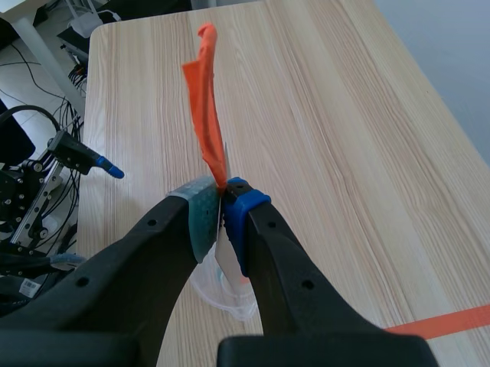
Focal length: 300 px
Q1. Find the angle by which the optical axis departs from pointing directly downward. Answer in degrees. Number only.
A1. 27

